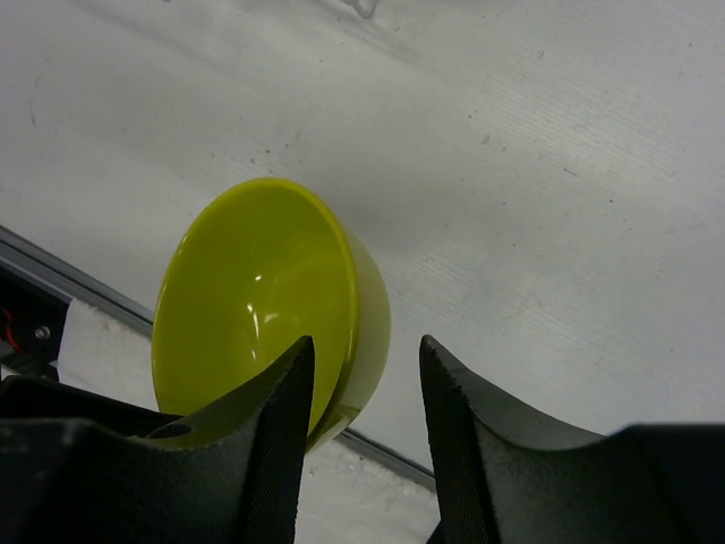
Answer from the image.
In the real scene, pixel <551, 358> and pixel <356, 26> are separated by 291 mm, point to point.
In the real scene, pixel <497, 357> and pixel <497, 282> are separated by 62 mm, point to point.
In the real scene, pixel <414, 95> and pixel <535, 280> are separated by 165 mm, point to point.
